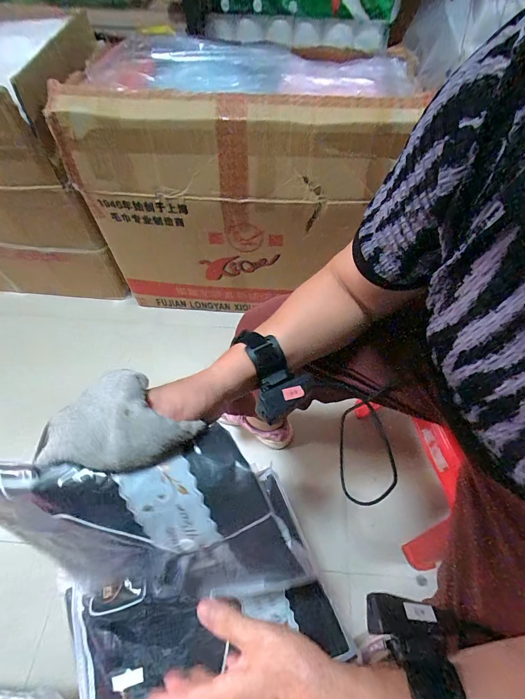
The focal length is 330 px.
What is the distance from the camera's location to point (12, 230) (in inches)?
35.16

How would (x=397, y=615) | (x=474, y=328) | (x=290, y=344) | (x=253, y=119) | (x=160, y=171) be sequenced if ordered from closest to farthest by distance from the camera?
(x=474, y=328) → (x=397, y=615) → (x=290, y=344) → (x=253, y=119) → (x=160, y=171)

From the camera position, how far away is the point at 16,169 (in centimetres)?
73.1

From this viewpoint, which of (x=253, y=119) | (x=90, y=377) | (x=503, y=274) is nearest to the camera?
(x=503, y=274)

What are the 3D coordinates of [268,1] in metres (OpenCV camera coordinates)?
(0.013, -0.796, 0.760)

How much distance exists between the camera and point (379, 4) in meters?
0.801

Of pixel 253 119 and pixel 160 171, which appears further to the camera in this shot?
pixel 160 171

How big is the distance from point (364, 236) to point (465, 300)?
0.111 meters

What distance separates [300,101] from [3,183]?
68.3 centimetres

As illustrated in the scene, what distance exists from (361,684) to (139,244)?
0.887 metres

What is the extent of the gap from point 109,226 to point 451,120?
807 millimetres

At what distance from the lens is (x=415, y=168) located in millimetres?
245

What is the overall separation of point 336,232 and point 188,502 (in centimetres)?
69.2

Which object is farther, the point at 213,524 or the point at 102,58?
the point at 102,58

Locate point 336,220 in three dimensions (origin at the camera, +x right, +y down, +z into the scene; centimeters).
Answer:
(16.7, -29.0, 75.0)

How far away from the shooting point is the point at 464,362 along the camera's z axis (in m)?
0.265

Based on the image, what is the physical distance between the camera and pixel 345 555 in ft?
2.390

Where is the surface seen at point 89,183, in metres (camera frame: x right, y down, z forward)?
(-0.375, -0.359, 0.721)

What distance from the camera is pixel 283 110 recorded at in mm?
589

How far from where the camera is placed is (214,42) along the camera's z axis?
29.66 inches

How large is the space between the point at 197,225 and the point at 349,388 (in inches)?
21.04

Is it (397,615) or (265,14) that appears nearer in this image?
(397,615)

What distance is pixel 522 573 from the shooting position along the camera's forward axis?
0.345 metres
